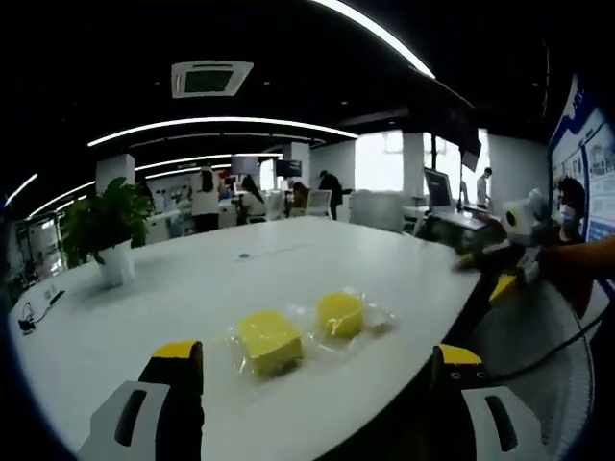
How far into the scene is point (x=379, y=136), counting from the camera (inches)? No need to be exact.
185 inches
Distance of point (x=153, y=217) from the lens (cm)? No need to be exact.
234 centimeters
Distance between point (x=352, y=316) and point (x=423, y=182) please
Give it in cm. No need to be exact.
487 centimeters
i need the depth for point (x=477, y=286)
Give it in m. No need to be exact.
0.41 meters
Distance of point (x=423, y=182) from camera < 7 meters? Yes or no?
Yes
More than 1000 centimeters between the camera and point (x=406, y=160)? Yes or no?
No
